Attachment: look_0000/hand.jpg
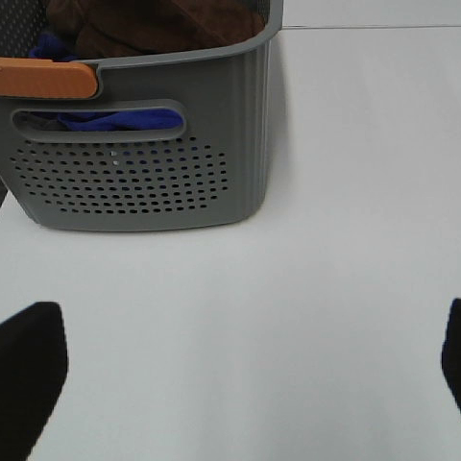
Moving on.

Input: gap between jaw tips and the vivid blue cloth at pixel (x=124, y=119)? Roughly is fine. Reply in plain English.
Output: Close to 11 inches.
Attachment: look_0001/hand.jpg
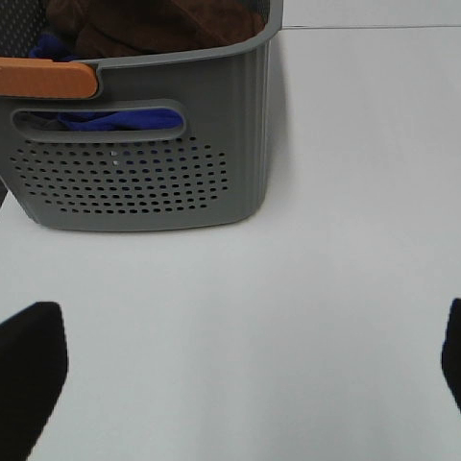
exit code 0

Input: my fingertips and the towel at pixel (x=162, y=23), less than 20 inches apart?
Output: Yes
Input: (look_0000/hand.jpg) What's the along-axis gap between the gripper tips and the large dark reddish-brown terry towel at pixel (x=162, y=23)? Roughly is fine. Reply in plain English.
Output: Roughly 16 inches.
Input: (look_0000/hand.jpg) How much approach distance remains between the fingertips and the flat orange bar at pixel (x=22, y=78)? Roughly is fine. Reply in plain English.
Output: It's 8 inches.
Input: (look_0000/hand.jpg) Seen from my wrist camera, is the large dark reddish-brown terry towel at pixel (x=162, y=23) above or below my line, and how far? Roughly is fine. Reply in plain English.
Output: The large dark reddish-brown terry towel at pixel (x=162, y=23) is 3 inches up.
